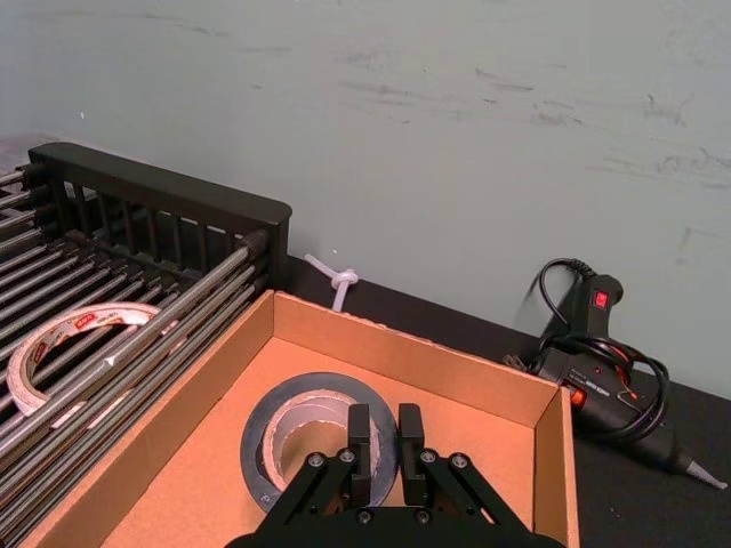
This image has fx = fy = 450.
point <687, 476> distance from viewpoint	10.6 in
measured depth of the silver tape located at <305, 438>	10.1 in
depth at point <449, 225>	14.1 in
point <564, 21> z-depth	10.6 in
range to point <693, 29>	9.9 in
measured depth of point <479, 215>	13.6 in
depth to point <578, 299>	12.6 in
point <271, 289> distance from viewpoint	12.3 in
